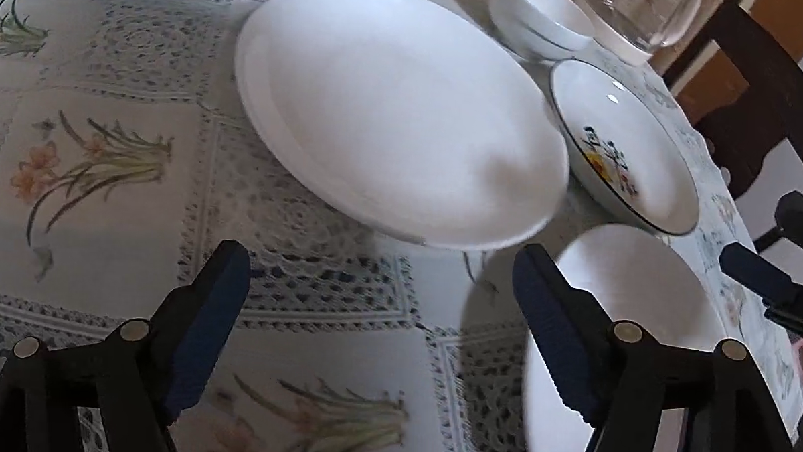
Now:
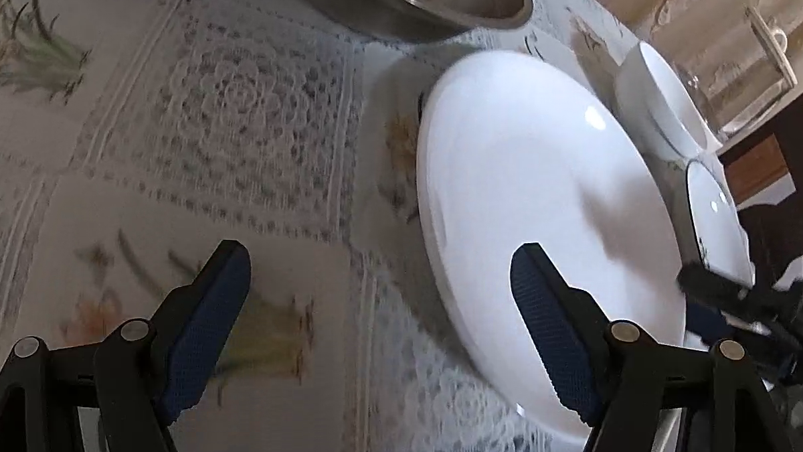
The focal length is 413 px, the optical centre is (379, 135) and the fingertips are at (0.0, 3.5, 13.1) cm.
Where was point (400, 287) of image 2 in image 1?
[239, 130]
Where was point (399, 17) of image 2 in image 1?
out of view
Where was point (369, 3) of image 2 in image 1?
out of view
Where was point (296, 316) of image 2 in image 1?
[161, 146]
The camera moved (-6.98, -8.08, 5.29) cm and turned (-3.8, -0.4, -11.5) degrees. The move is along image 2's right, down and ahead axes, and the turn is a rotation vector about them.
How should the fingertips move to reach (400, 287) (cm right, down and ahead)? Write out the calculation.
Match in image 1: (239, 130)
Lens distortion: small
Without the rotation = (239, 130) rotated by (3.8, 0.4, 11.5) degrees = (248, 75)
Disparity in y = 75 − 287 = -212 px
Pixels from centre = 75 − 135 = -60 px
Depth = (focal length × move down − pixels from centre × move ahead) ÷ disparity = (413 × (-8.08) − (-60) × 5.29) ÷ (-212) = (-3337.04 − (-317.4)) ÷ (-212) = -3019.64 ÷ (-212) = 14.2 cm
Right of the camera ≈ 0.8 cm
Down from the camera ≈ 5.5 cm
From the fingertips = (right, down, depth) − fingertips = (0.8, 5.5, 14.2) − (0.0, 3.5, 13.1) = (0.8, 2.0, 1.1) cm
Would the fingertips close on that exact spot? no
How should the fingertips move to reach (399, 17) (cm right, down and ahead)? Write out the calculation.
Match in image 1: out of view, so can't triangulate
Depth ≈ 16.8 cm
Right of the camera ≈ 0.9 cm
Down from the camera ≈ -5.0 cm
From the fingertips = (right, down, depth) − fingertips = (0.9, -5.0, 16.8) − (0.0, 3.5, 13.1) = (0.9, -8.5, 3.7) cm
Would the fingertips close on that exact spot? no
